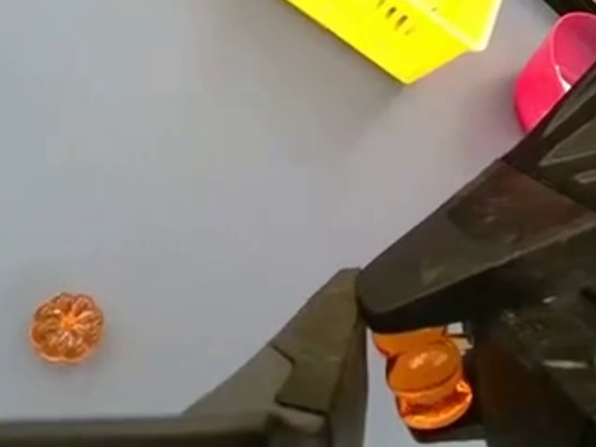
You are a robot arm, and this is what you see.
The breadth of the small orange pumpkin is about 12 mm.
